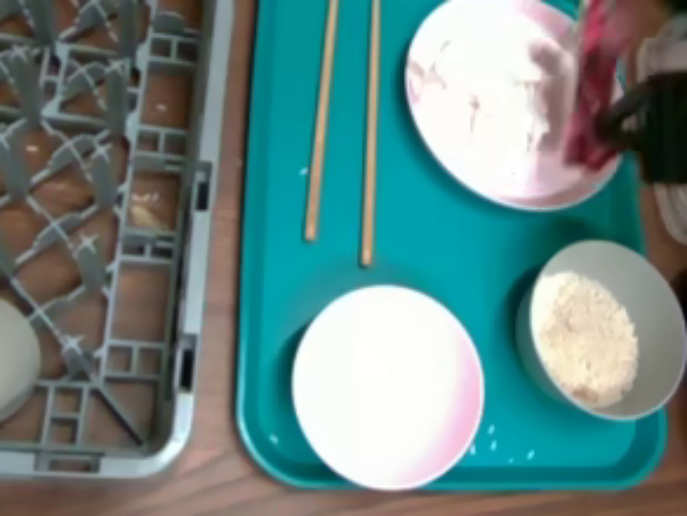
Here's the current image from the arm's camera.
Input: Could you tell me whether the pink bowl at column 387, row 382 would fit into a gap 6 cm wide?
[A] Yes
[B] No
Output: B
